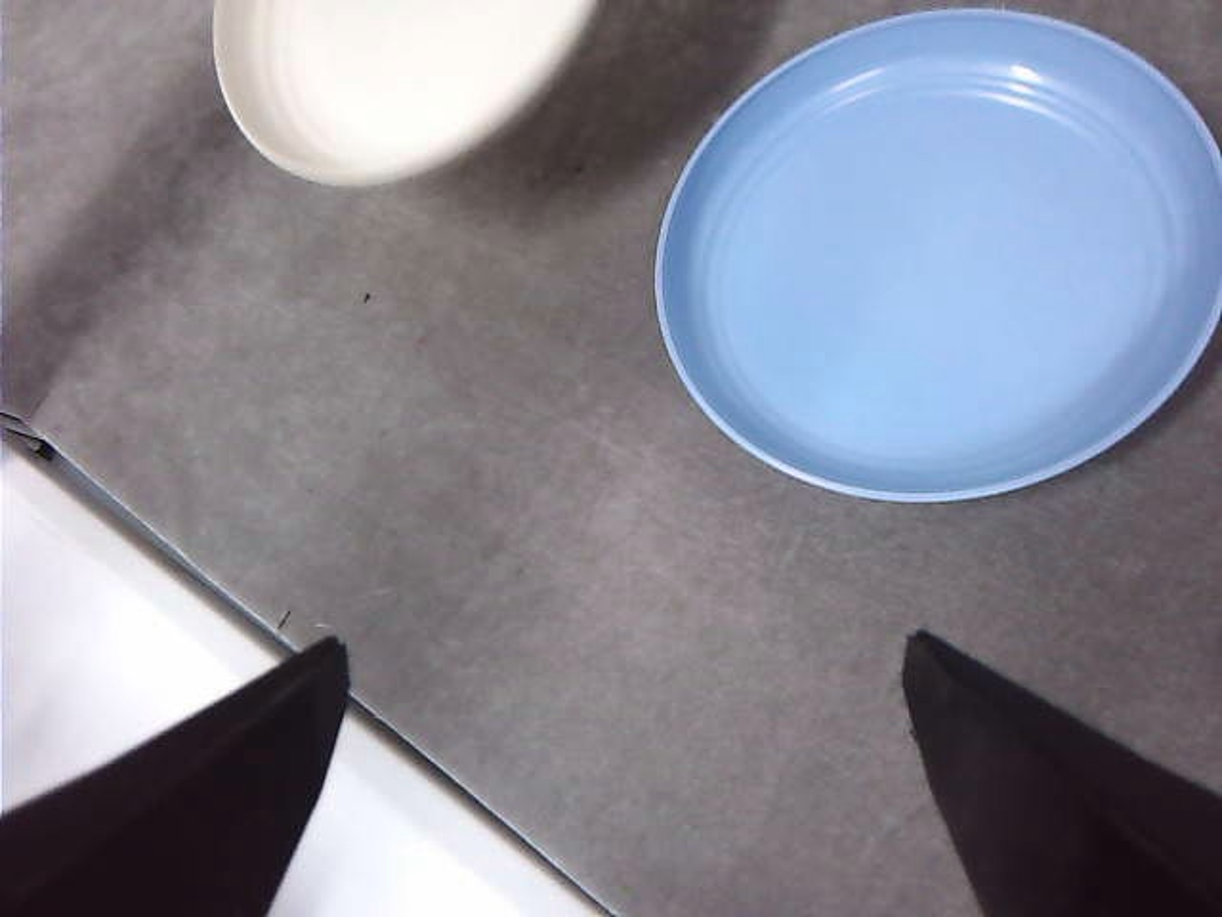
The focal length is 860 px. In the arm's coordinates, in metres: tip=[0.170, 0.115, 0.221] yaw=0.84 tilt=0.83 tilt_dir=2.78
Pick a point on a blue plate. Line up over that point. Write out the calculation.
Blue plate: pixel (946, 251)
Spot straight below the gripper: (834, 750)
Gap right in the image ≈ 0.059 m
Gap up in the image ≈ 0.184 m
Image right, in the arm's axes = (cos(yaw), sin(yaw)) = (cos(0.84), sin(0.84)) = (0.667, 0.745)
Image up, in the arm's axes = (-sin(yaw), cos(yaw)) = (-0.745, 0.667)
Move = gap right × image right + gap up × image up = 0.059 × (0.667, 0.745) + 0.184 × (-0.745, 0.667) = (-0.098, 0.167) m
New position = tip + move = (0.170, 0.115) + (-0.098, 0.167) = (0.072, 0.282) m
Distance to move = √((-0.098)² + 0.167²) = 0.194 m
Already lined up (within 0.02 m)? 0.194 ≥ 0.02, so no
